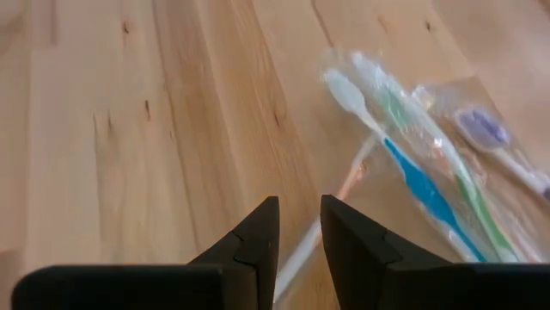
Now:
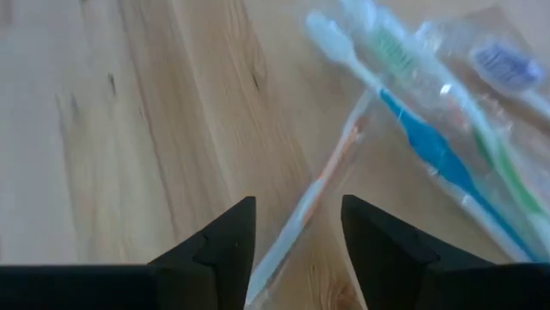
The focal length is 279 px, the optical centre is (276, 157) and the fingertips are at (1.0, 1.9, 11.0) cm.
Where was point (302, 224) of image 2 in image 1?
[313, 246]
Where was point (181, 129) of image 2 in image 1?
[208, 155]
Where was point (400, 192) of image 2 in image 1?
[396, 224]
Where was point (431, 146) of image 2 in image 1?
[423, 188]
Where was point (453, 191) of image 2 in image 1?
[440, 226]
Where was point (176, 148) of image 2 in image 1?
[202, 171]
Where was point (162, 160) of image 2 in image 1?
[189, 181]
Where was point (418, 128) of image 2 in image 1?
[412, 172]
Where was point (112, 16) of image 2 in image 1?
[150, 50]
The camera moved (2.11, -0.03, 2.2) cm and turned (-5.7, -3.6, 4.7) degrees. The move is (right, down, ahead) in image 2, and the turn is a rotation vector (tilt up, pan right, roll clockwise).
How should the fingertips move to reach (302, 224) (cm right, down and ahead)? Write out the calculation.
In image 1: (313, 246)
Lens distortion: small
Without the rotation = (313, 246) rotated by (5.7, 3.6, -4.7) degrees = (336, 213)
Parallax in x = 336 − 302 = 34 px
Pixels from centre = 336 − 276 = 60 px
Depth = (focal length × move right − pixels from centre × move ahead) / parallax = (279 × 2.11 − 60 × 2.2) / 34 = (588.69 − 132) / 34 = 456.69 / 34 = 13.4 cm
Right of the camera = (x − centre x) × depth / focal length = (302 − 276) × 13.4 / 279 = 1.2 cm
Down from the camera = (y − centre y) × depth / focal length = (224 − 157) × 13.4 / 279 = 3.2 cm
From the fingertips = (right, down, depth) − fingertips = (1.2, 3.2, 13.4) − (1.0, 1.9, 11.0) = (0.2, 1.3, 2.4) cm
Would the fingertips close on that exact spot? no
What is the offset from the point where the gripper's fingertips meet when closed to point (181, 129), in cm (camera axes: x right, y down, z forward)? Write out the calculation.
In image 1: (208, 155)
Lens distortion: small
Without the rotation = (208, 155) rotated by (5.7, 3.6, -4.7) degrees = (225, 132)
Parallax in x = 225 − 181 = 44 px
Pixels from centre = 225 − 276 = -51 px
Depth = (focal length × move right − pixels from centre × move ahead) / parallax = (279 × 2.11 − (-51) × 2.2) / 44 = (588.69 − (-112.2)) / 44 = 700.89 / 44 = 15.9 cm
Right of the camera = (x − centre x) × depth / focal length = (181 − 276) × 15.9 / 279 = -5.4 cm
Down from the camera = (y − centre y) × depth / focal length = (129 − 157) × 15.9 / 279 = -1.6 cm
From the fingertips = (right, down, depth) − fingertips = (-5.4, -1.6, 15.9) − (1.0, 1.9, 11.0) = (-6.4, -3.5, 4.9) cm
Would the fingertips close on that exact spot? no
